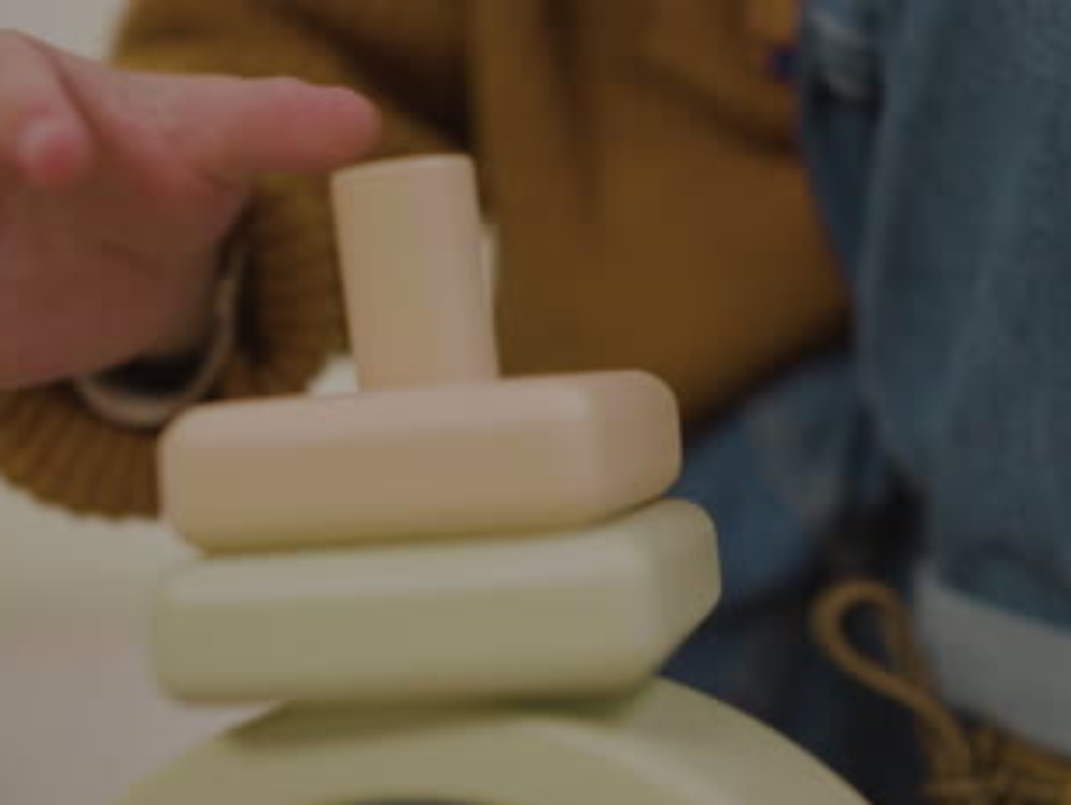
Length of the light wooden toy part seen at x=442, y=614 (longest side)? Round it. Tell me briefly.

Roughly 7 centimetres.

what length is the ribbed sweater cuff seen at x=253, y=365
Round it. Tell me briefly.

8 centimetres end to end.

